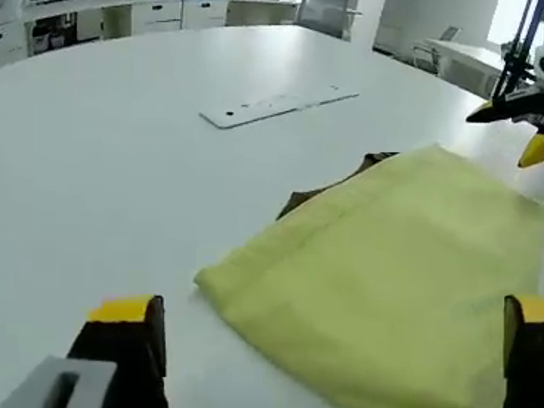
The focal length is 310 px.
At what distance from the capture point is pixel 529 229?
25.9 cm

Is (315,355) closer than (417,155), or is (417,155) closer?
(315,355)

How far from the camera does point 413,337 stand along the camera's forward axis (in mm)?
169

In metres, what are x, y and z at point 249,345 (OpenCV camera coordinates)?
(-0.017, 0.084, 0.173)

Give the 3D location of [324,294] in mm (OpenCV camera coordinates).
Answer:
(32, 60, 196)

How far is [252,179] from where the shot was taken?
0.30 m

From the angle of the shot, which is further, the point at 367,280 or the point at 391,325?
the point at 367,280

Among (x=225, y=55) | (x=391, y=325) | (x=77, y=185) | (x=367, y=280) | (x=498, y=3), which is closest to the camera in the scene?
(x=391, y=325)

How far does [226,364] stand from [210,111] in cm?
32.2

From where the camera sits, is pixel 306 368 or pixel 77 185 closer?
pixel 306 368

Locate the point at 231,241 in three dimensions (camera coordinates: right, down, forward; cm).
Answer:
(-3.1, 2.9, 23.5)

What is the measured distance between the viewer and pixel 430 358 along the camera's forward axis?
0.16 m

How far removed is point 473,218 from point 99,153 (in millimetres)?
397

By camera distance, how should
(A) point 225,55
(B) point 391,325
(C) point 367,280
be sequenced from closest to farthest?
(B) point 391,325
(C) point 367,280
(A) point 225,55

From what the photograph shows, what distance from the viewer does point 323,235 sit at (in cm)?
23.7

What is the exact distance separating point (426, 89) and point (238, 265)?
2.144 ft

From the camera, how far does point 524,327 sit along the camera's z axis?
0.07 m

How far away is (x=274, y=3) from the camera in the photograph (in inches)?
93.59

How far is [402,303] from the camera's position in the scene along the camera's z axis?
19.0 cm

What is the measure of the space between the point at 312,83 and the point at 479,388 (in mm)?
527

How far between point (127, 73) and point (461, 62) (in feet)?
7.69

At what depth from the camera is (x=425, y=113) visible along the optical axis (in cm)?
50.2

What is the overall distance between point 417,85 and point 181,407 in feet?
2.49
